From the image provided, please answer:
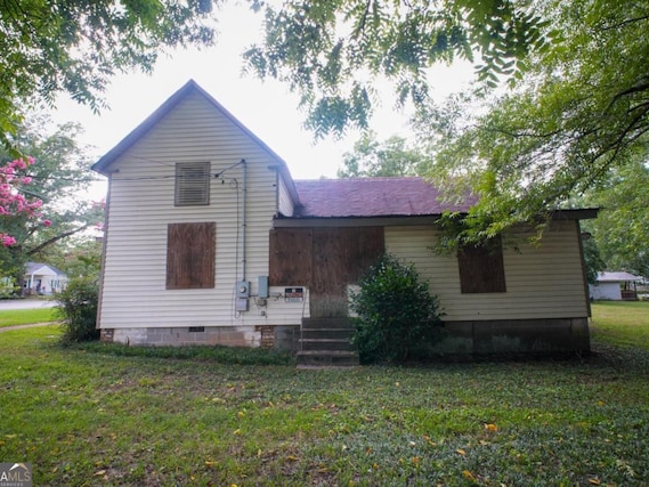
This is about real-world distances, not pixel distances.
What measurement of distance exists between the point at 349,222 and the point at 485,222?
2853mm

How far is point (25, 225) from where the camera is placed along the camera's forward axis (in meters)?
18.8

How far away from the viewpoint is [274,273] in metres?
7.79

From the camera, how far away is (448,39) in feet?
8.66

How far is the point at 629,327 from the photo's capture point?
37.5ft

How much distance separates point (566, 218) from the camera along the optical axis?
744 centimetres

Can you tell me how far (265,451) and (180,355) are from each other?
476cm

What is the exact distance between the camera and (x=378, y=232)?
310 inches

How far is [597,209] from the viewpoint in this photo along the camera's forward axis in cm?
724

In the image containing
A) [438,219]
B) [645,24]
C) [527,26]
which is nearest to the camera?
[527,26]

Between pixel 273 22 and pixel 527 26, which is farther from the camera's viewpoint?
pixel 273 22

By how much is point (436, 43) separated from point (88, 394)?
238 inches

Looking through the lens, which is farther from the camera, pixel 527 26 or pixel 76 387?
pixel 76 387

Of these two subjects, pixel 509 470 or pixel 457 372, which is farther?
pixel 457 372

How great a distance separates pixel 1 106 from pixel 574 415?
629cm

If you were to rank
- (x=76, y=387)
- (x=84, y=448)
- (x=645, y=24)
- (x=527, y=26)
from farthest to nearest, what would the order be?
(x=76, y=387), (x=645, y=24), (x=84, y=448), (x=527, y=26)

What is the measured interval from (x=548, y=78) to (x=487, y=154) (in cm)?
138

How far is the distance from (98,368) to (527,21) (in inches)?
293

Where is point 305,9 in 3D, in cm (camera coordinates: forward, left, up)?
(316, 19, 225)

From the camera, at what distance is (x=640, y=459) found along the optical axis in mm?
2880

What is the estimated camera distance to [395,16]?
3.10m

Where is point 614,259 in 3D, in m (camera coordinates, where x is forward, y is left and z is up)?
(28.11, -24.79, -1.37)

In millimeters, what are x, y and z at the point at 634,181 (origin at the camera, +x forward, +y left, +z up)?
(13014, -12290, 2443)
